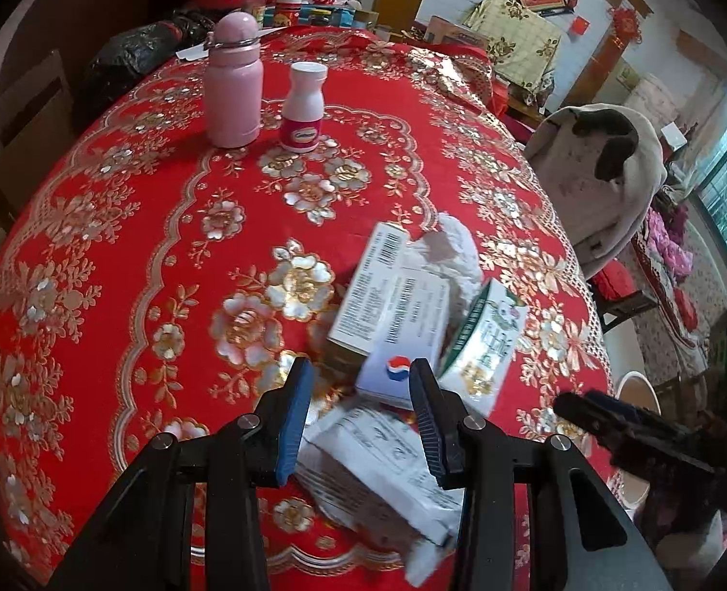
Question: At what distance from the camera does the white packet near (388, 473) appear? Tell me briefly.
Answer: 14.6cm or so.

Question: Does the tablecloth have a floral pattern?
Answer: Yes, the tablecloth has a floral pattern.

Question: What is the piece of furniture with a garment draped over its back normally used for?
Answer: Sitting on

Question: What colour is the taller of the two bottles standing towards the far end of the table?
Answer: The taller bottle is pink.

